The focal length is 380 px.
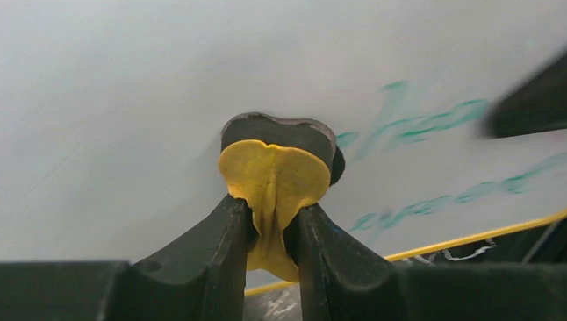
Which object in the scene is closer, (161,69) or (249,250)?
(161,69)

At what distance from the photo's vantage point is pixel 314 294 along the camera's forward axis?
0.083 meters

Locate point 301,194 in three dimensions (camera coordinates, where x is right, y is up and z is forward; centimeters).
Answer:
(0.5, -1.0, 11.8)

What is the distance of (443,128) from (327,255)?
0.078 metres

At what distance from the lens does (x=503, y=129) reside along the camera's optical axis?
12.8 cm

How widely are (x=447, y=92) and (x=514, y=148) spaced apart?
49mm

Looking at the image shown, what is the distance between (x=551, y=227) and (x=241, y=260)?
12.67 inches

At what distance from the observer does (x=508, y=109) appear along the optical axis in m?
0.125

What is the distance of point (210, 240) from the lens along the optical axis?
9.4cm

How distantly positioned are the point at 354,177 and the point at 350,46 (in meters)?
0.058

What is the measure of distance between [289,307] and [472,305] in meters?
0.273

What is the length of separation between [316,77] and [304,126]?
0.63 inches

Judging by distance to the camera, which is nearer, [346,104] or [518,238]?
[346,104]

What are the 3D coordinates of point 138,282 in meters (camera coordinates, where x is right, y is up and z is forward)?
(-0.015, -0.013, 0.040)

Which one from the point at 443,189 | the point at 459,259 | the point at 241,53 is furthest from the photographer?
the point at 459,259

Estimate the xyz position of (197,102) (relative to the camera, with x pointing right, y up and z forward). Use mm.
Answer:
(-27, 18, 119)

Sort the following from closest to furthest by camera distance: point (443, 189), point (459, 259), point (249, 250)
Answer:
point (249, 250), point (443, 189), point (459, 259)

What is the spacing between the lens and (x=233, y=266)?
100mm

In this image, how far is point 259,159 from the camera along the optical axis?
0.115m

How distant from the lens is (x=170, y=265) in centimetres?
7.7

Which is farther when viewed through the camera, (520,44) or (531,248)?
(531,248)

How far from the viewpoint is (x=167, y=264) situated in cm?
7.8

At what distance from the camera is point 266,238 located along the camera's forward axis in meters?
0.126
